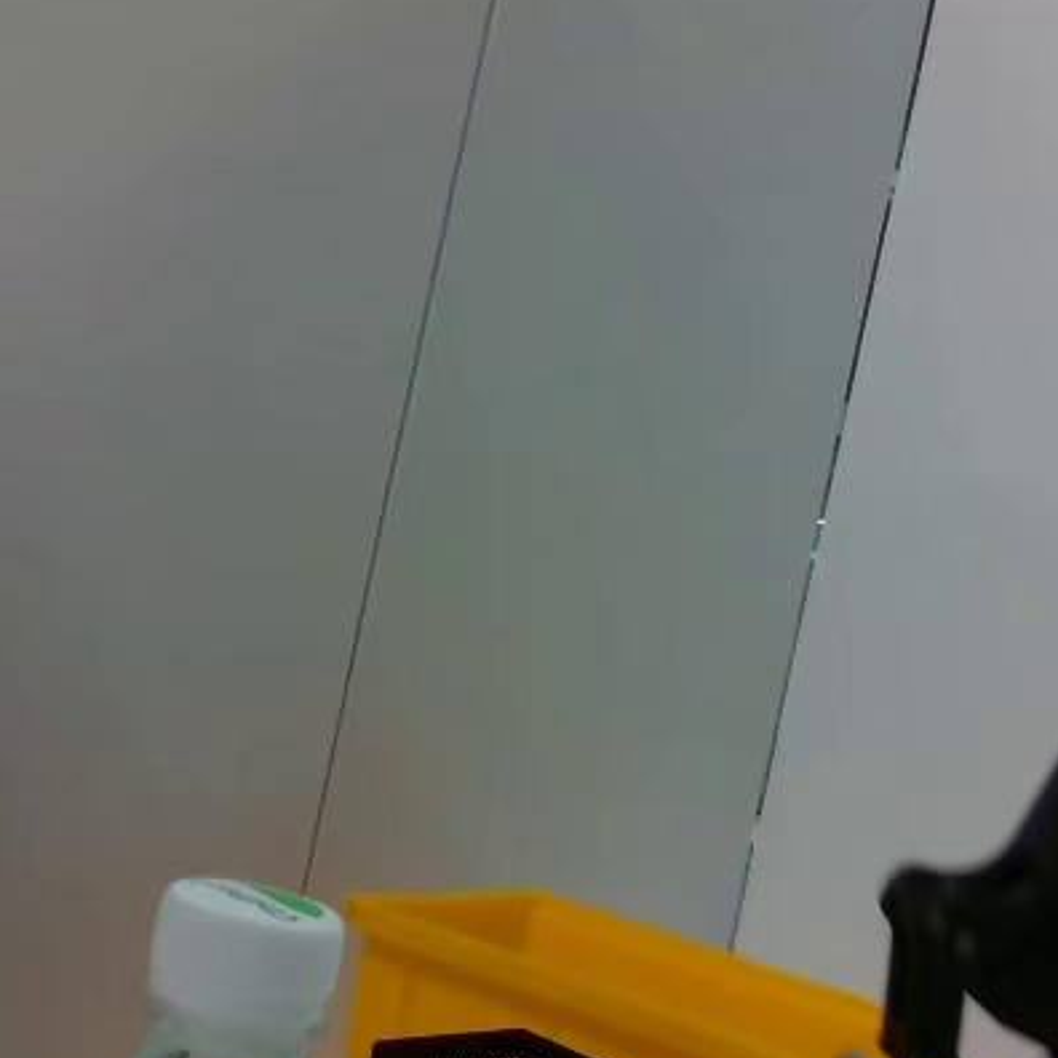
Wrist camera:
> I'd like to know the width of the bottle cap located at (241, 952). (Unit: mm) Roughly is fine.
31 millimetres.
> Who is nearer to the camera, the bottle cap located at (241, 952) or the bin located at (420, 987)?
The bottle cap.
